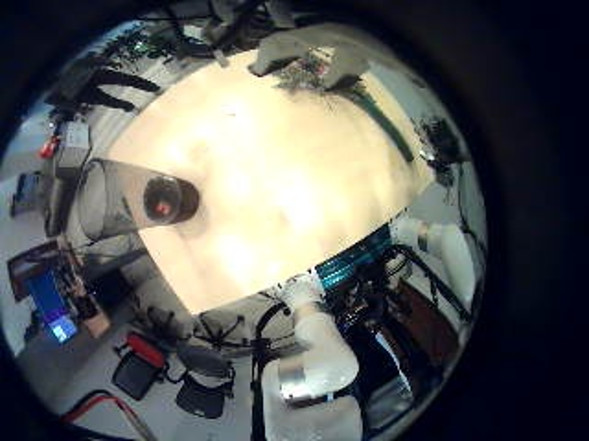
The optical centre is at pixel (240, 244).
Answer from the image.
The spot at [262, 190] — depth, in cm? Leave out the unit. 32.7
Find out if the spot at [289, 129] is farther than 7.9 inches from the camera yep
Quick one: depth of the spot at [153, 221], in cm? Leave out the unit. 22.7
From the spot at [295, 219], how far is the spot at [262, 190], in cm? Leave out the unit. 11.2
